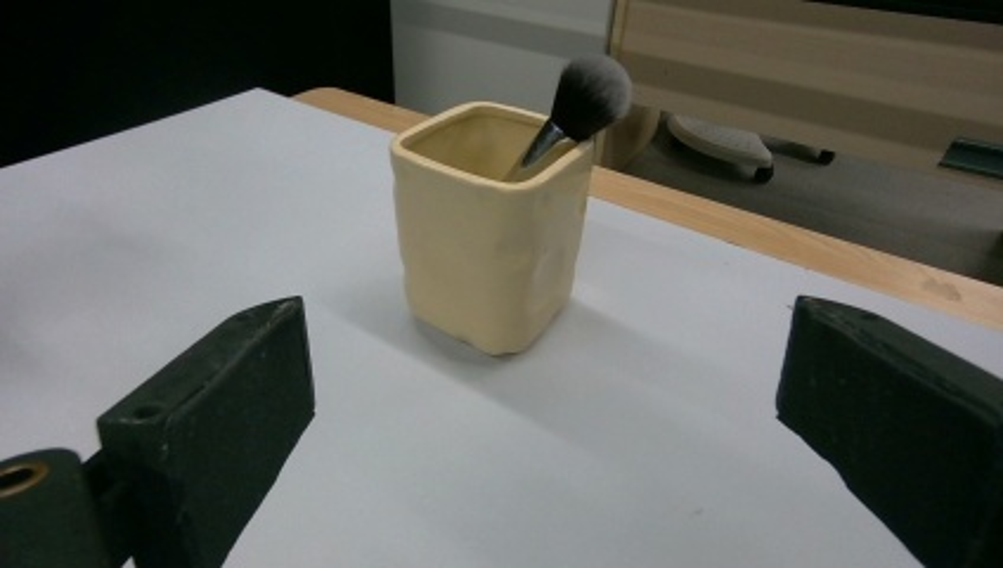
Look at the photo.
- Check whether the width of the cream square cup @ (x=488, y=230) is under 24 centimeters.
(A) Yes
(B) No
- (A) Yes
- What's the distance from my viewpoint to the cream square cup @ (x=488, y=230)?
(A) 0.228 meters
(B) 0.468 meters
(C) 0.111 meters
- (A) 0.228 meters
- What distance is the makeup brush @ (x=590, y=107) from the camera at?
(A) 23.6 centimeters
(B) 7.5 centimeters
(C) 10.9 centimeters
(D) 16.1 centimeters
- (A) 23.6 centimeters
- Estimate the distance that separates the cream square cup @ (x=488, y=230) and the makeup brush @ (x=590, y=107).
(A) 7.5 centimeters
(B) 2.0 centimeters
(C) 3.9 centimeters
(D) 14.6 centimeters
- (A) 7.5 centimeters
